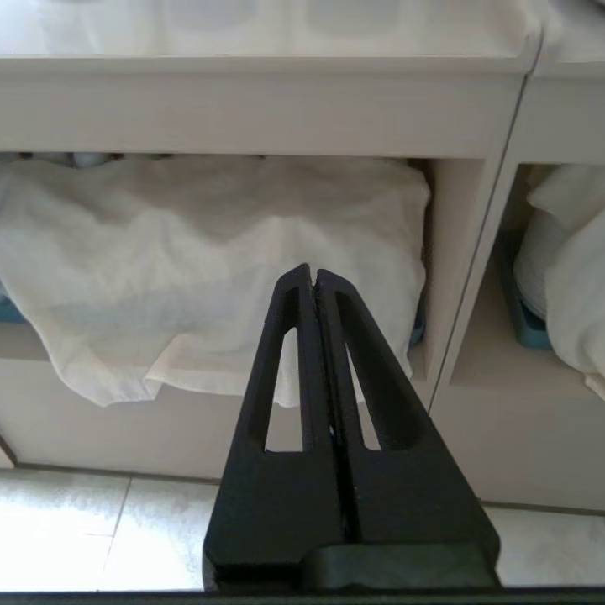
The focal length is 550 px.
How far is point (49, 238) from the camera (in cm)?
87.6
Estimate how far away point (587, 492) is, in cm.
101.6
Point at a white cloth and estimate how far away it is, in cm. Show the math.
Location: (144, 246)
Opposite edges: (5, 285), (422, 266)
Span in the image = sqrt((422 - 5)**2 + (285 - 266)**2) = 417 px
Actual span ~ 66.4 cm
Distance = focal length * actual span / span in the image = 550 * 66.4 / 417 = 87.6 cm
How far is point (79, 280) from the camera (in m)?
0.883
